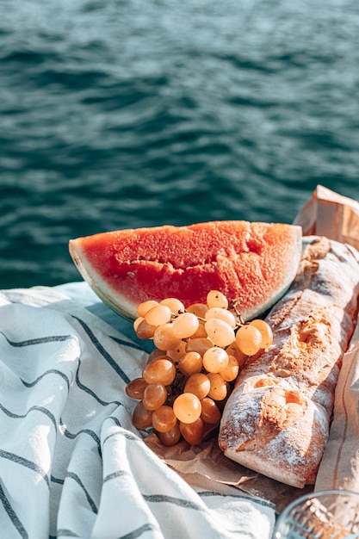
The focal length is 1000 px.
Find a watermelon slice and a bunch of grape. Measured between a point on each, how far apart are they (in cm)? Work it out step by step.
Watermelon slice: pixel (191, 263), depth: about 108.7 cm
Bunch of grape: pixel (191, 364), depth: about 90.0 cm
Difference across the image: about 9.2 cm
Depth difference = 108.7 - 90.0 = 18.7 cm
Total distance = sqrt(difference across the image^2 + depth difference^2) = sqrt(9.2^2 + 18.7^2) = 20.8 cm
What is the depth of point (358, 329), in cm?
103.2
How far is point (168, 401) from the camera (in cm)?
90.9
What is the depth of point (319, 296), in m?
1.037
